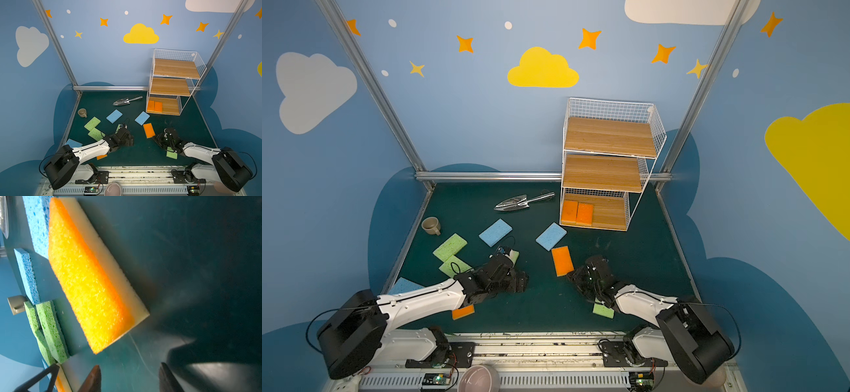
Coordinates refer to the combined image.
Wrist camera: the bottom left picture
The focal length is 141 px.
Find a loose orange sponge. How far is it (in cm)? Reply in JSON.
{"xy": [90, 279], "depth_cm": 10.0}
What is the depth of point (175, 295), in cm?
8.0
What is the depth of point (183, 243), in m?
0.07
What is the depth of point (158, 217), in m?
0.08
